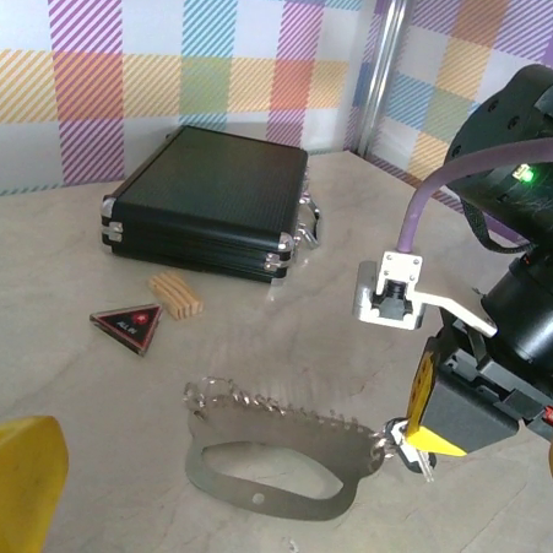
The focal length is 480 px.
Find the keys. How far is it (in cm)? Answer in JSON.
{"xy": [408, 445], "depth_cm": 32.0}
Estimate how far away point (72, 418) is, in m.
0.356
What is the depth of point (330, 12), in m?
0.831
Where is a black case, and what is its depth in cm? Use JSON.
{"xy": [212, 216], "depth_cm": 51.8}
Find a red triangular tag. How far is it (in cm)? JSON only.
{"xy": [128, 324], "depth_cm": 44.0}
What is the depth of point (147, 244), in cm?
51.6
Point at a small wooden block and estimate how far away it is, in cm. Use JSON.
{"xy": [175, 293], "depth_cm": 47.9}
